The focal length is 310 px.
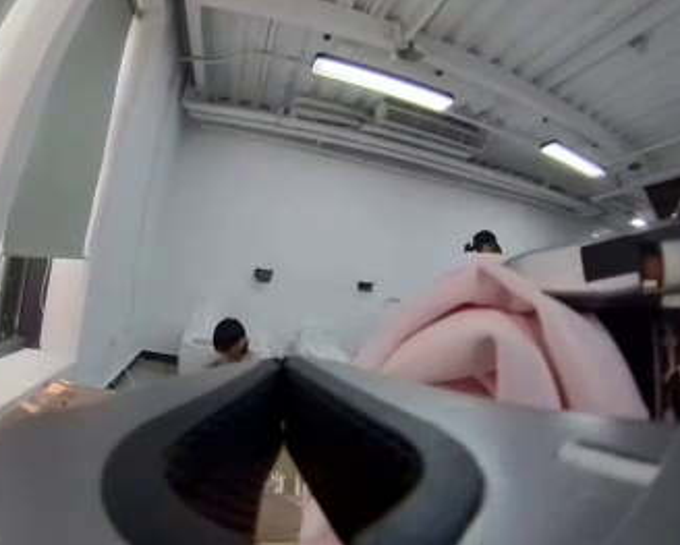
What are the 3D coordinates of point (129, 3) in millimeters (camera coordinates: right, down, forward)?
(-1128, -1489, 1066)

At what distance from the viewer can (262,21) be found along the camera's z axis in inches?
66.72

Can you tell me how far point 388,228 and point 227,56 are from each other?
2330mm

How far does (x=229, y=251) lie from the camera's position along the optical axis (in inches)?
110.99

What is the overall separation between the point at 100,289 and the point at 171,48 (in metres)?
1.680

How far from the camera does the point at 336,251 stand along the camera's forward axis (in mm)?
3176

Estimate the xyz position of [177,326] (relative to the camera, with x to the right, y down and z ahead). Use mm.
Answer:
(-1481, 552, 2672)

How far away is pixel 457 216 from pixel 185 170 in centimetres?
307.1

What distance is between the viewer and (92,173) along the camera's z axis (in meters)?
1.199

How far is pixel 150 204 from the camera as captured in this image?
204.8 cm

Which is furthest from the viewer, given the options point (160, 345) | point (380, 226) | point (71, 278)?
point (380, 226)

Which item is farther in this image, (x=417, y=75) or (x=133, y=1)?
(x=417, y=75)

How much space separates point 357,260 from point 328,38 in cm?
208.5

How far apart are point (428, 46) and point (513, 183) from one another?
7.375ft

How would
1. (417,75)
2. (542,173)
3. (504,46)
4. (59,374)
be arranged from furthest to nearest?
(542,173) → (417,75) → (504,46) → (59,374)

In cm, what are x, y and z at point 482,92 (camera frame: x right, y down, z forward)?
(129.9, -148.8, 238.5)

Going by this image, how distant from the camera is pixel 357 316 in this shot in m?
3.254

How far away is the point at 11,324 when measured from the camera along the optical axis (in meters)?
1.035

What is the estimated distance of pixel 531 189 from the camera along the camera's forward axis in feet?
11.797

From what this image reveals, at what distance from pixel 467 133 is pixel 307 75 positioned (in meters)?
1.645

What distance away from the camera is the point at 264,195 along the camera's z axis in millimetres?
2919

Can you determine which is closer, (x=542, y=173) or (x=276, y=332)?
(x=276, y=332)
